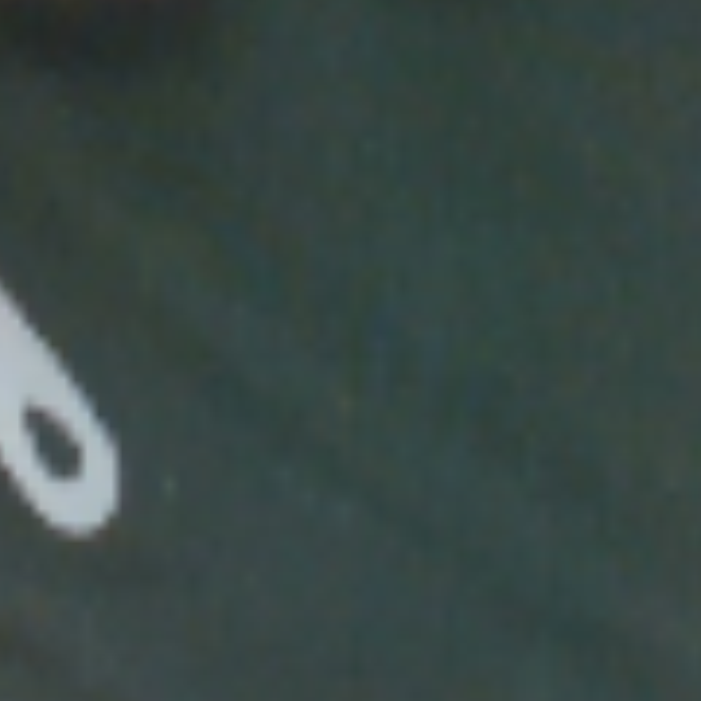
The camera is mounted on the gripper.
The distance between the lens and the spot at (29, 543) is 0.36 m.
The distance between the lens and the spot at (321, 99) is 0.32 m.
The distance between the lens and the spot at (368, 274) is 0.33 m.
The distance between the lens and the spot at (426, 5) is 0.31 m.
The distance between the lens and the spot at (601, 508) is 0.35 m.
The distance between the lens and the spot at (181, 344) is 0.34 m.
